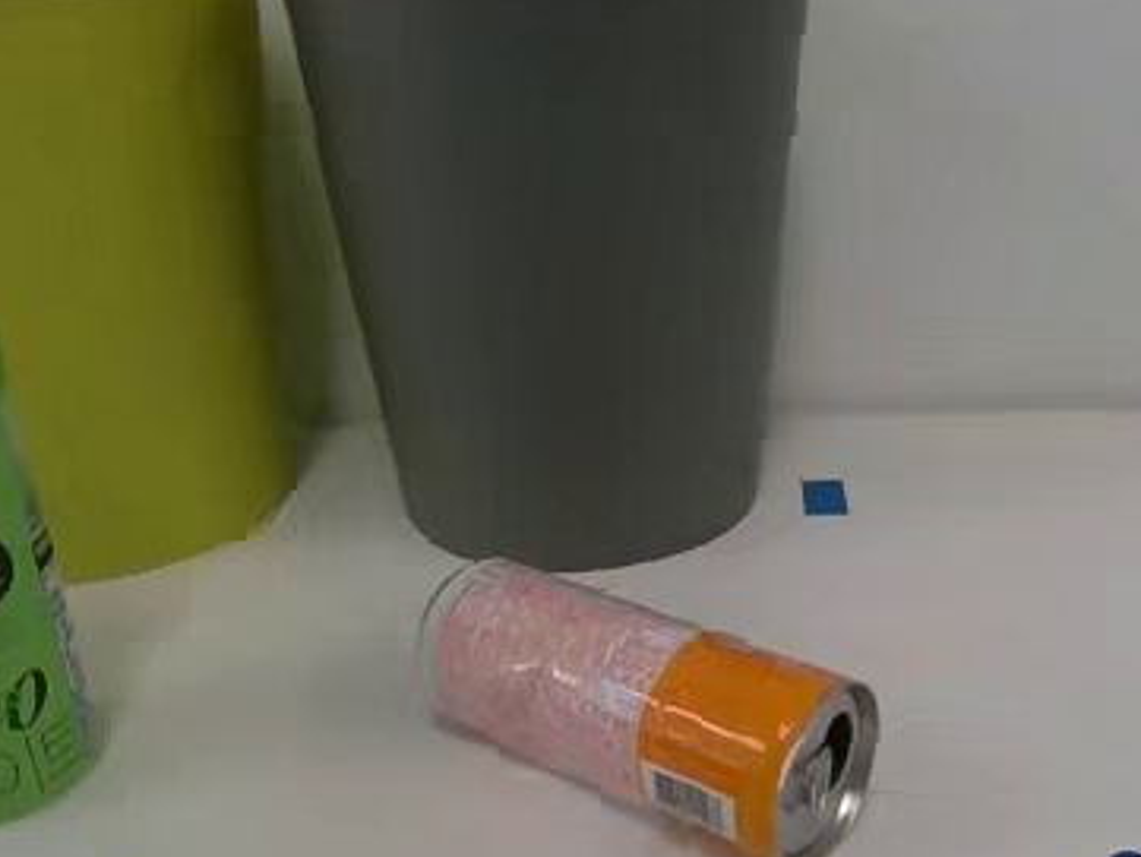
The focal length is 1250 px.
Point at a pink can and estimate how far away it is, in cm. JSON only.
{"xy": [652, 722], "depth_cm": 32.4}
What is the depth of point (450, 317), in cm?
44.6
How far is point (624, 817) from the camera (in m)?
0.355
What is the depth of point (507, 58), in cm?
39.0
